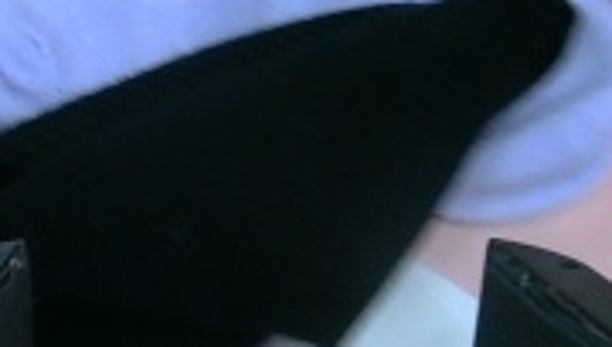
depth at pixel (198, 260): 14.9 cm
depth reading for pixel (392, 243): 16.4 cm
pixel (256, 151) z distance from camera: 15.4 cm
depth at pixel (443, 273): 17.6 cm
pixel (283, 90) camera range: 15.7 cm
